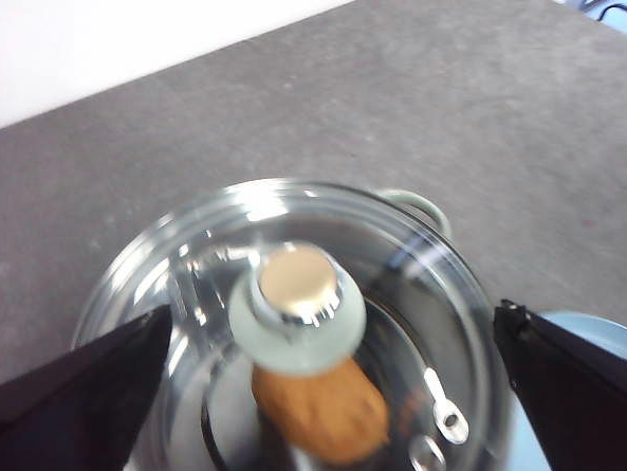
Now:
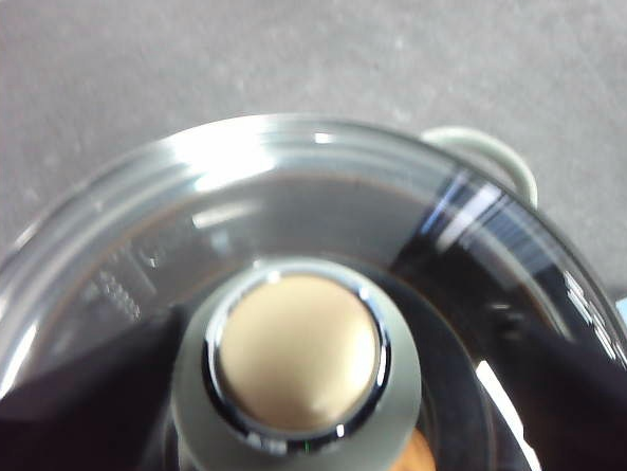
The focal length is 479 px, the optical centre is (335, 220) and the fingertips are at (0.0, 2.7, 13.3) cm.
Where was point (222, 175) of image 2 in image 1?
[249, 217]
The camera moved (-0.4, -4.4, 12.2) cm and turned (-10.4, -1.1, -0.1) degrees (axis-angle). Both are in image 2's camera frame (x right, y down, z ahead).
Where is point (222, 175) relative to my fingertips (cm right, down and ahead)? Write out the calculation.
Match in image 1: (249, 217)
Lens distortion: small
Corrected for the turn = (249, 217) rotated by (10.4, 1.1, 0.1) degrees = (257, 129)
Disparity in y = 129 - 175 = -46 px
Pixels from centre = 129 - 220 = -91 px
Depth = (focal length * move down - pixels from centre * move ahead) / disparity = (479 * (-4.4) - (-91) * 12.2) / (-46) = (-2107.6 - (-1110.2)) / (-46) = -997.4 / (-46) = 21.7 cm
Right of the camera = (x - centre x) * depth / focal length = (222 - 335) * 21.7 / 479 = -5.1 cm
Down from the camera = (y - centre y) * depth / focal length = (175 - 220) * 21.7 / 479 = -2.0 cm
Offset = (right, down, depth) - fingertips = (-5.1, -2.0, 21.7) - (0.0, 2.7, 13.3) = (-5.1, -4.7, 8.4) cm
Is that point where the fingertips would close? no
